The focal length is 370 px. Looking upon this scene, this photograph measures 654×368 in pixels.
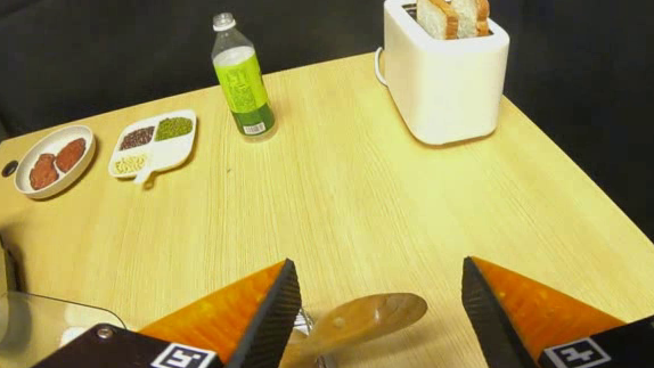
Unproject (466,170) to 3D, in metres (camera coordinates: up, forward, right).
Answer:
(0.014, 0.421, 0.168)

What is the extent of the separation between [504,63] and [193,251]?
442 mm

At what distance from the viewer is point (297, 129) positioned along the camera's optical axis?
54.7 cm

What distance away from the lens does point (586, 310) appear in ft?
0.30

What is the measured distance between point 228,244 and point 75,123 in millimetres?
593

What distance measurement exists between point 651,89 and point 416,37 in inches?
19.72

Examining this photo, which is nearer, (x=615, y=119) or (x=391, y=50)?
(x=391, y=50)

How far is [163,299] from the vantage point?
36.6 centimetres

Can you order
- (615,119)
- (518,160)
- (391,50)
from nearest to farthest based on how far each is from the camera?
(518,160)
(391,50)
(615,119)

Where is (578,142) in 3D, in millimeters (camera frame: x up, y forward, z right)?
(78, 688, 567)

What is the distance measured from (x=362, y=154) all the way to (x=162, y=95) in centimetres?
49.7

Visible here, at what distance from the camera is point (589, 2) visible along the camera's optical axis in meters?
0.49

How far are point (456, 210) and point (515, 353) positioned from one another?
0.32m

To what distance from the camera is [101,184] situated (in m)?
0.53

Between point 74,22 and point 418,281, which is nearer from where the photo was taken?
point 418,281

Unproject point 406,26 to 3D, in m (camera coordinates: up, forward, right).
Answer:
(0.210, 0.390, 0.093)

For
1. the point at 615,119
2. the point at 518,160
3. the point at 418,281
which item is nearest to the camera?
the point at 418,281

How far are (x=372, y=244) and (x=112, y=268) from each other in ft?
1.08

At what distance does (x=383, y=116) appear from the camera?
0.53 meters

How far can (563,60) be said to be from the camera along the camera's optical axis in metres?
0.63

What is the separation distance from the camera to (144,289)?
14.83 inches

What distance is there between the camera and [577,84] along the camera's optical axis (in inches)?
24.51

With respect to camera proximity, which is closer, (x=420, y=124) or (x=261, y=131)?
(x=420, y=124)
